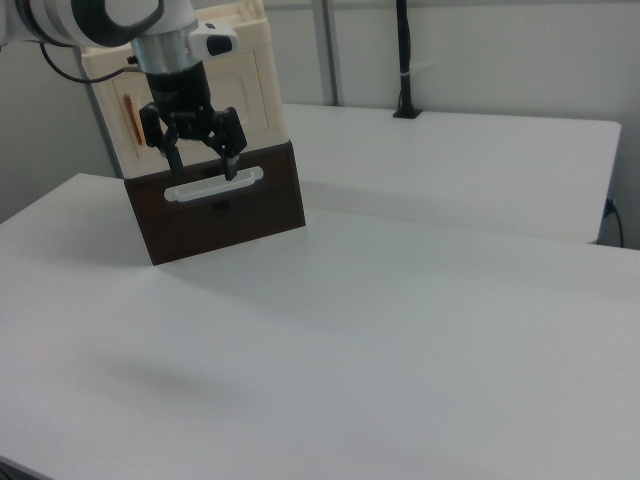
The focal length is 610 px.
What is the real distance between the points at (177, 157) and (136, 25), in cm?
25.8
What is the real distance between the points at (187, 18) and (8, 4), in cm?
19.5
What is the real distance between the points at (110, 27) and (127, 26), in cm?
1.9
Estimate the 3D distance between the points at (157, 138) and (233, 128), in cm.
13.8
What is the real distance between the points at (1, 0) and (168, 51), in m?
0.18
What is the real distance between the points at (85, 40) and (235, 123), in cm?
22.1
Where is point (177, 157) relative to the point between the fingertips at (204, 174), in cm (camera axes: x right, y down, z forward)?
-4.1, -2.6, 0.7
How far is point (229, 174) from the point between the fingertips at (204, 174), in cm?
5.1
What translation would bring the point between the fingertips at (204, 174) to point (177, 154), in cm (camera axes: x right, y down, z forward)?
-4.1, -3.0, 0.6
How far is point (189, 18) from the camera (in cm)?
74.2
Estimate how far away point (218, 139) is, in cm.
83.3
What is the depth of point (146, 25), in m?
0.69
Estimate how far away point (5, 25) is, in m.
0.67
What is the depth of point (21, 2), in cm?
66.7
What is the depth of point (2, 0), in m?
0.67
